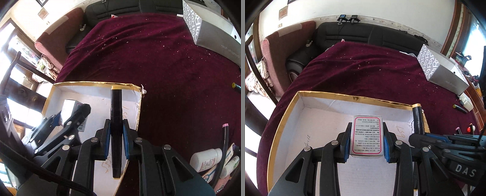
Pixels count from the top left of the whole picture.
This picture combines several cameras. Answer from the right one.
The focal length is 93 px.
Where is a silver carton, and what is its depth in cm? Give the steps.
Position in the image: (366, 135)
Opposite edges: (350, 135), (383, 136)
Size in pixels = √((383 - 350)² + (136 - 135)²) = 33 px
Real size ≈ 3.4 cm
Depth = focal length × real size / size in pixels = 93 × 3.4 / 33 = 9.6 cm
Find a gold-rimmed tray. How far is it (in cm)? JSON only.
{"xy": [350, 96], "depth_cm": 14.0}
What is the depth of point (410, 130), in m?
0.16
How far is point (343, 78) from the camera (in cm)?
21.1
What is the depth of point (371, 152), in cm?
7.9
